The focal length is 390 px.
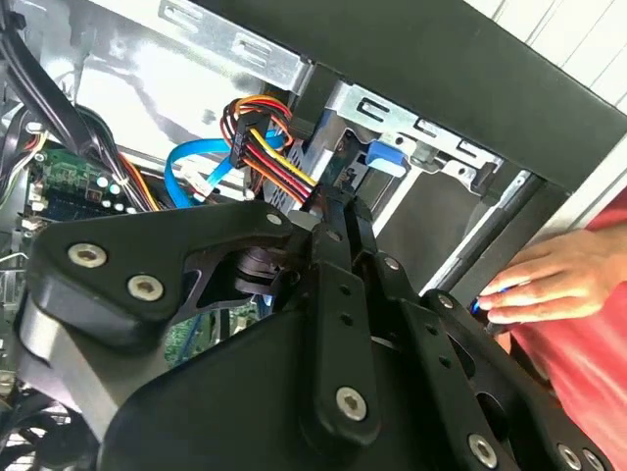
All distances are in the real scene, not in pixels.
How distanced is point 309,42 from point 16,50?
112 mm

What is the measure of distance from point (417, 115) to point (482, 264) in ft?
0.289

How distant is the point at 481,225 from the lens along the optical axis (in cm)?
18.3

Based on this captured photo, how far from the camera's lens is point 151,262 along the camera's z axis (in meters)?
0.075

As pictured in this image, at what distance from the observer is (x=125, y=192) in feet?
0.802

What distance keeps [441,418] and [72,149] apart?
0.197 meters

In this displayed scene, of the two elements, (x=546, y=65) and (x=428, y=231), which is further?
(x=428, y=231)

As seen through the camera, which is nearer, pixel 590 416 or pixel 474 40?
pixel 474 40

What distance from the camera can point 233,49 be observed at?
120 mm

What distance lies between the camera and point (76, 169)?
287mm

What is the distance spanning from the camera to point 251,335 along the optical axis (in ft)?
0.249

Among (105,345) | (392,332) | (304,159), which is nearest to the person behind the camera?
(105,345)

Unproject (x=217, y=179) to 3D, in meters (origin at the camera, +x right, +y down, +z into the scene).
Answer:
(-0.060, -0.035, 0.250)

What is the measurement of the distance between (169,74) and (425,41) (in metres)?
0.211

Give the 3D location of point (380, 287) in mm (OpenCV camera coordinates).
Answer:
(20, 16, 112)

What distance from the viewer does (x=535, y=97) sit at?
0.467 ft

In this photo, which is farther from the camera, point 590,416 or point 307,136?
point 590,416

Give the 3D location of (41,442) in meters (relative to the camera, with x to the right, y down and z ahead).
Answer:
(-0.227, 0.175, 0.324)

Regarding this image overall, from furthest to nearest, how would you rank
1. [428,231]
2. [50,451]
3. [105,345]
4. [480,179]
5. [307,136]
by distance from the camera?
[50,451] → [428,231] → [480,179] → [307,136] → [105,345]

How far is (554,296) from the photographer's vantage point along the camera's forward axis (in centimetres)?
39.1

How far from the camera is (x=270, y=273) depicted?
0.369ft

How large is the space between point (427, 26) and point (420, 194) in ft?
0.492

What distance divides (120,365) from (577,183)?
0.187 m
